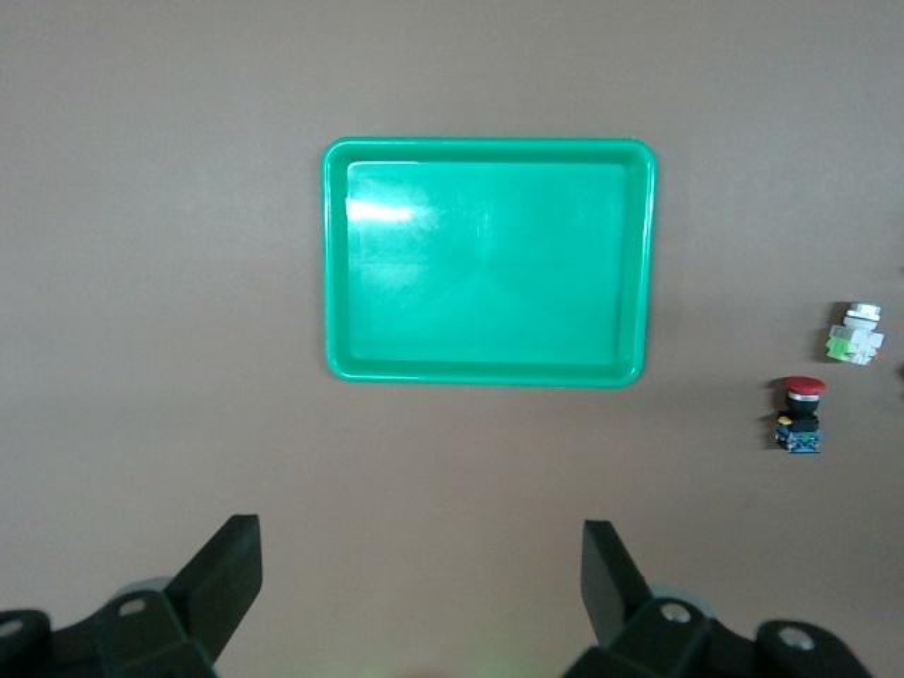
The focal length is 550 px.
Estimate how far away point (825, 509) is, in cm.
62.2
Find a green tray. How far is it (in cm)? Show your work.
Position in the image: (488, 260)
Endpoints: (323, 261), (649, 263)
Apparent size = √((649 − 323)² + (263 − 261)²) = 326 px
Real size ≈ 33.8 cm
Depth = focal length × real size ÷ apparent size = 550 × 33.8 ÷ 326 = 57.0 cm
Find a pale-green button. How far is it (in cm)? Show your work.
Position in the image: (858, 335)
Endpoints: (850, 362), (861, 303)
Apparent size = √((861 − 850)² + (362 − 303)²) = 60 px
Real size ≈ 6.1 cm
Depth = focal length × real size ÷ apparent size = 550 × 6.1 ÷ 60 = 55.9 cm
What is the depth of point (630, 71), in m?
0.55
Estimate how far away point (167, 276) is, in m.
0.60
